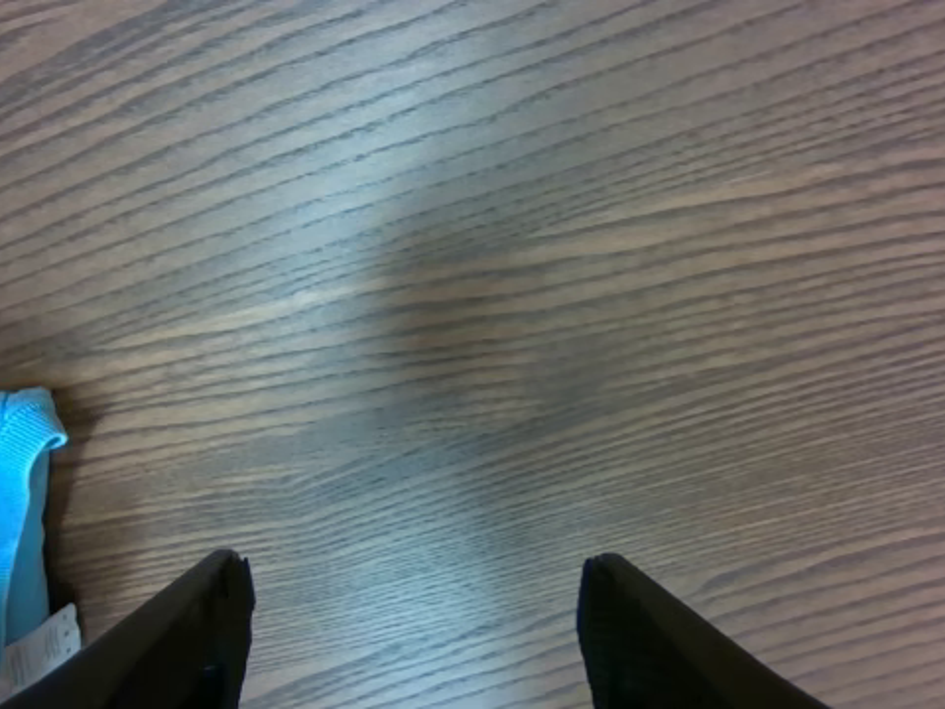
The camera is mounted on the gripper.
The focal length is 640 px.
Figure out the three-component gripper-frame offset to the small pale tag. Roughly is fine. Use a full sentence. For the tool tip to get to the small pale tag, move it 154mm to the left, 152mm down and 118mm forward.
